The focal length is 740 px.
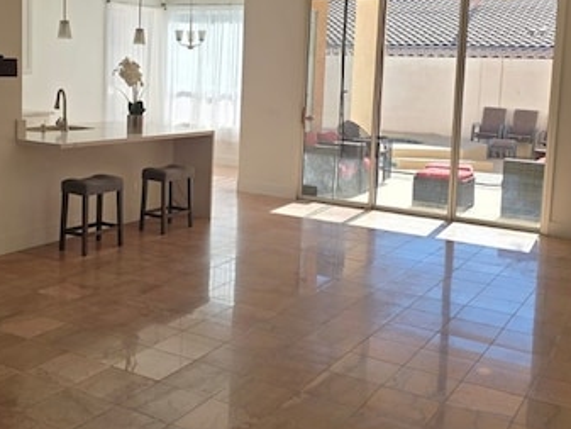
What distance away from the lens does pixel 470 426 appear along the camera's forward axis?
10.5 ft

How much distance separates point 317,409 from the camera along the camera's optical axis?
3279mm

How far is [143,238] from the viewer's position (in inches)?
243

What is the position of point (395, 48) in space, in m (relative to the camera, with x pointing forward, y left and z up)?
(7.52, -1.13, 1.71)

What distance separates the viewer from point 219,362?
371cm

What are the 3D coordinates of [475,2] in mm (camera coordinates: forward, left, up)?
(7041, -1829, 2044)

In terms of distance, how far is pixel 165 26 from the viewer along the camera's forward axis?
10838 mm

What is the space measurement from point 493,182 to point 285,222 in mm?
2101

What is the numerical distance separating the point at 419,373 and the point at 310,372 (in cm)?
53

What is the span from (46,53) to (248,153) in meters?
3.02

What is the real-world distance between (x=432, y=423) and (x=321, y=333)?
3.53ft

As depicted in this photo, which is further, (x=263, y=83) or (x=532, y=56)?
(x=263, y=83)

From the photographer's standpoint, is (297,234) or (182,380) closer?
(182,380)

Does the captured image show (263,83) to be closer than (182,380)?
No

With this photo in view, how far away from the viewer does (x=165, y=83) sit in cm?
1094

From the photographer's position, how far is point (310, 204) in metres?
8.00

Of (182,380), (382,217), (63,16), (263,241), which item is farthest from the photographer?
(63,16)

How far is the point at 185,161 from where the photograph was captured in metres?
7.02

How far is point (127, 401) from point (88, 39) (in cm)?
744

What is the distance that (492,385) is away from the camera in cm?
363

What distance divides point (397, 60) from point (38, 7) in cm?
453

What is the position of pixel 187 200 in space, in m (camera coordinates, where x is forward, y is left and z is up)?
(7.00, 0.94, 0.13)

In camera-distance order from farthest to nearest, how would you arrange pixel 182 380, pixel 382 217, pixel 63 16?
pixel 63 16, pixel 382 217, pixel 182 380
